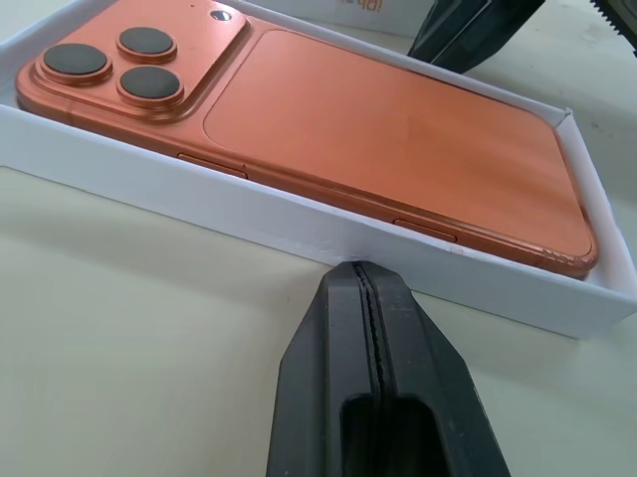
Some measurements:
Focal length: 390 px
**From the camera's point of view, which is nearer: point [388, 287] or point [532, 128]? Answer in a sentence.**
It's point [388, 287].

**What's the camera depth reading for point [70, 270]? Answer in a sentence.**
It's about 0.091 m away.

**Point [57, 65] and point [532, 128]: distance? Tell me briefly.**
roughly 0.154 m

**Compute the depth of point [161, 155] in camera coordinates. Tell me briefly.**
Maybe 0.090 m.

